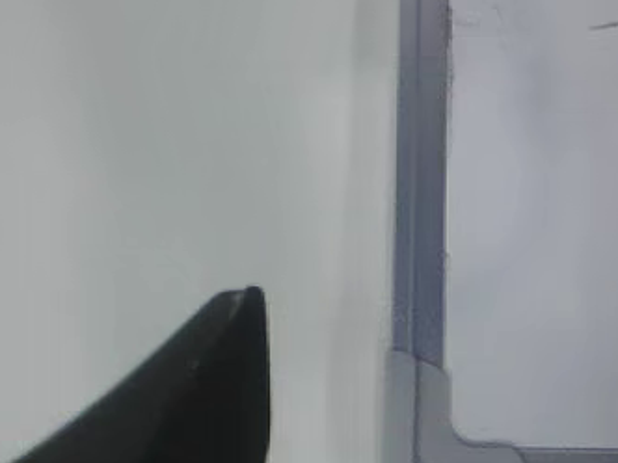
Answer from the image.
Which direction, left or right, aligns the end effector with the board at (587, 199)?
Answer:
That's right.
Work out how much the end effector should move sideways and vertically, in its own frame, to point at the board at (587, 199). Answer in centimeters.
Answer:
Move the gripper 4.6 centimeters right and 6.3 centimeters down.
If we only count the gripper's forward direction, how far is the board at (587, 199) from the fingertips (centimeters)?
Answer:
About 17.3 centimeters, forward only.
